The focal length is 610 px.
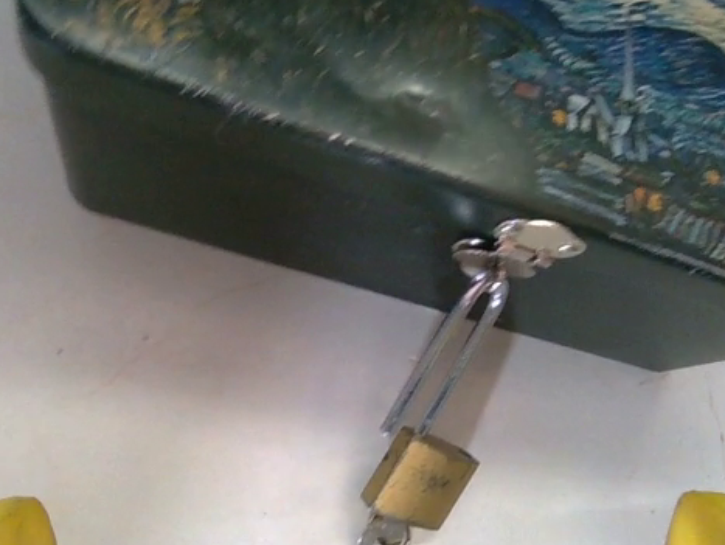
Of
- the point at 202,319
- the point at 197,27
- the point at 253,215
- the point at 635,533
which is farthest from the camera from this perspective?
the point at 635,533

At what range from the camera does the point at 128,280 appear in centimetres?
18.7

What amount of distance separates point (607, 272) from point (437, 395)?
0.078m

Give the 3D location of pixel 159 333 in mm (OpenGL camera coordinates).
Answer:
(-63, -19, -185)

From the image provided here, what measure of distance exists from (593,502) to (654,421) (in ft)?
0.146

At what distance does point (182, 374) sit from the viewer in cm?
18.4

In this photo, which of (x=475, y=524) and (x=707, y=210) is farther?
(x=475, y=524)

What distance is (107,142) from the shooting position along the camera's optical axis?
0.145m

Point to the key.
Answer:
(384, 536)

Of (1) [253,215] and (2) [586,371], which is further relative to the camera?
(2) [586,371]

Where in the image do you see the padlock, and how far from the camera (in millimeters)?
[421, 479], 180 millimeters

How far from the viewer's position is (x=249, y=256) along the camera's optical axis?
202mm

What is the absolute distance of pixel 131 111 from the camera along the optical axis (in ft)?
0.412

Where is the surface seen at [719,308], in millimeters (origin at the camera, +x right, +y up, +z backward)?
(96, -10, -164)

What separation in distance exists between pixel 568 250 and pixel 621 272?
0.67 inches

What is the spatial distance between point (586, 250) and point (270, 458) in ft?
0.362

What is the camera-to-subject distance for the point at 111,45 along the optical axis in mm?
116

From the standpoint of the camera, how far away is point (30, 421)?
0.546 ft

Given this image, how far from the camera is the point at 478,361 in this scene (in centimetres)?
22.1
